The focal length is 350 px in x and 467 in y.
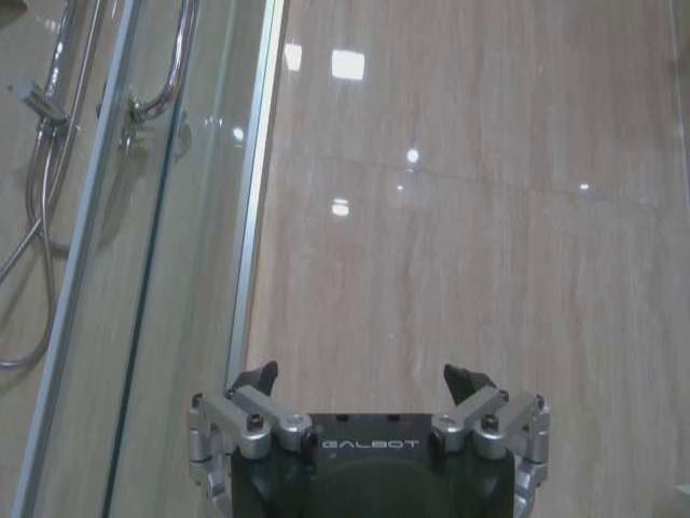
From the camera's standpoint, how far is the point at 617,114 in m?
0.615

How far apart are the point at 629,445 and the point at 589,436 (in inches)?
2.40

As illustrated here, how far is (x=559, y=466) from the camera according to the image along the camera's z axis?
52.7 cm

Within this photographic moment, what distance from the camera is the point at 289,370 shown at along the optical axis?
52.8 cm

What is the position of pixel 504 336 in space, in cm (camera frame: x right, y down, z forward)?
(24.4, 8.8, 54.9)

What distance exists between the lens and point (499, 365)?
1.786ft

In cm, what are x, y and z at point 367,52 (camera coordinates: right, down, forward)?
(3.2, -26.9, 60.2)

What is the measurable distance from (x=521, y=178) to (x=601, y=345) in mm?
235

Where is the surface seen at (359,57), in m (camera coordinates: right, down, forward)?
(0.019, -0.261, 0.601)

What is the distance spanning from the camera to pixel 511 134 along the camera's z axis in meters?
0.603

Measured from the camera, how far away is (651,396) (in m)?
0.540

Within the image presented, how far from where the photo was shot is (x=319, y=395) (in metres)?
0.525

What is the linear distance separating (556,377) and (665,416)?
0.169 meters

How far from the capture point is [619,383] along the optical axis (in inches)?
21.36

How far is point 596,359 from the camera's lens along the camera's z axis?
54.7 cm
